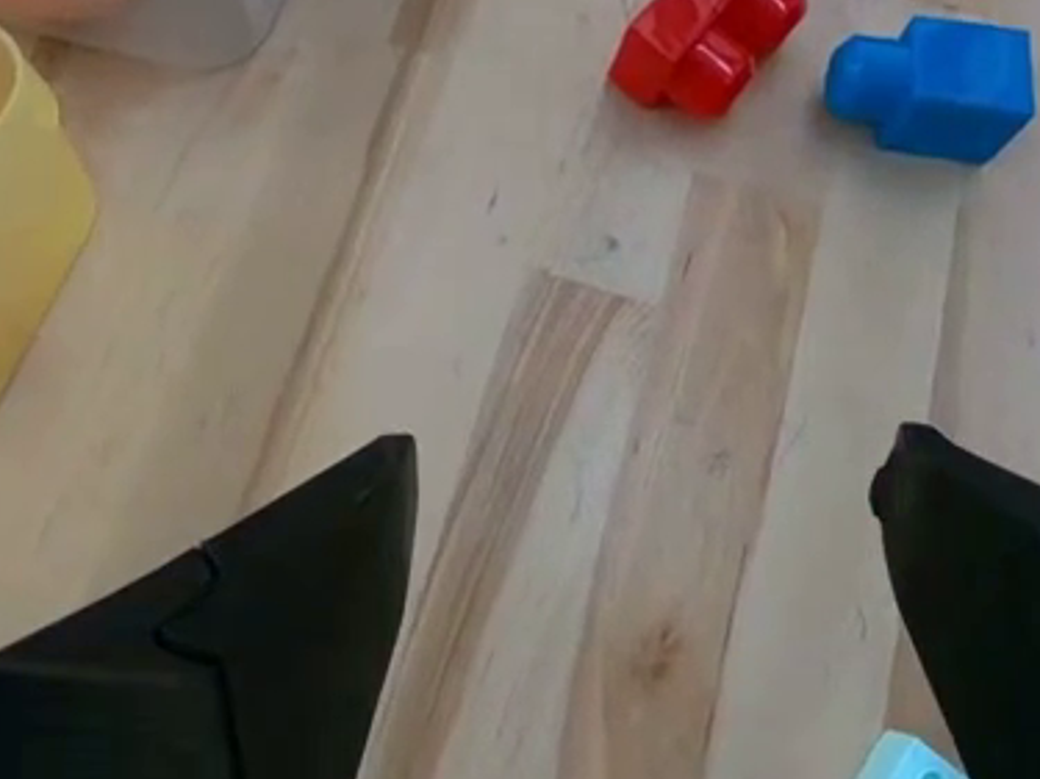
<question>is a 100 mm opening between the fingers too small for the blue block @ [938, 84]?
Options: Yes | No</question>
<answer>No</answer>
<question>Please say which way the blue block @ [938, 84] must be moved horizontally for it to be centred in this photo.
Options: left | right</question>
<answer>left</answer>
<question>Consider the blue block @ [938, 84]. Is the red block @ [716, 20] to its right or its left in the image?
Options: left | right</question>
<answer>left</answer>
